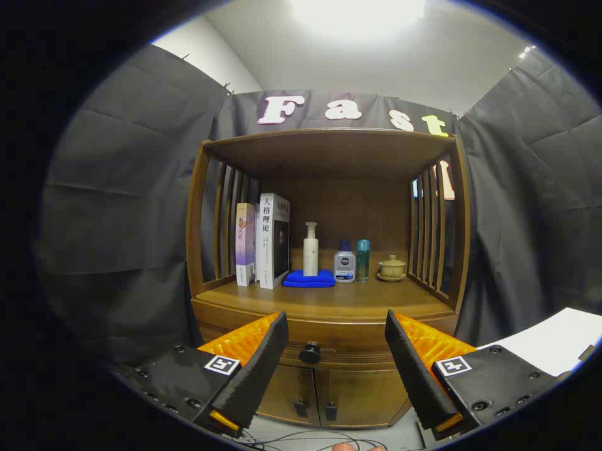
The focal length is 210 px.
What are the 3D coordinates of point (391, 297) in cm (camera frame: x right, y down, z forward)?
(19.1, 18.1, 38.7)

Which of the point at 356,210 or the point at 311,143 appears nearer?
the point at 311,143

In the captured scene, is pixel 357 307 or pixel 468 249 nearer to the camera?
pixel 468 249

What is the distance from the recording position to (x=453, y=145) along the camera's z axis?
296 millimetres

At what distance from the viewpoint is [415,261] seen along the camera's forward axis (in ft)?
1.78

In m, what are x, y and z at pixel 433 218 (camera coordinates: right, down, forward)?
(0.306, -0.021, 0.410)

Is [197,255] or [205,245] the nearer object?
[197,255]

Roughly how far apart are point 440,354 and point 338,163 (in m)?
0.51

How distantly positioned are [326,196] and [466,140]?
135.5 cm

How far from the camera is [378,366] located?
0.868ft

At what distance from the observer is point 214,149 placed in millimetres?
417

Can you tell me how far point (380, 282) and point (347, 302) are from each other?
0.19m

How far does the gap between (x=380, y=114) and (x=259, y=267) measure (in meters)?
1.39

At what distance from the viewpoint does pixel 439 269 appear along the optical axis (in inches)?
14.17

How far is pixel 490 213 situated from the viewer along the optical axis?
746mm

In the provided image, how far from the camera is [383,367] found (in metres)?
0.26

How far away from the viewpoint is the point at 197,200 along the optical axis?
40.7 centimetres

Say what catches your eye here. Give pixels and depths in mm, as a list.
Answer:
- drawer (325, 352): 299 mm
- white pump bottle (310, 248): 568 mm
- slim teal bottle (363, 259): 541 mm
- saucer (391, 279): 511 mm
- folded blue cloth (309, 279): 507 mm
- countertop (331, 300): 397 mm
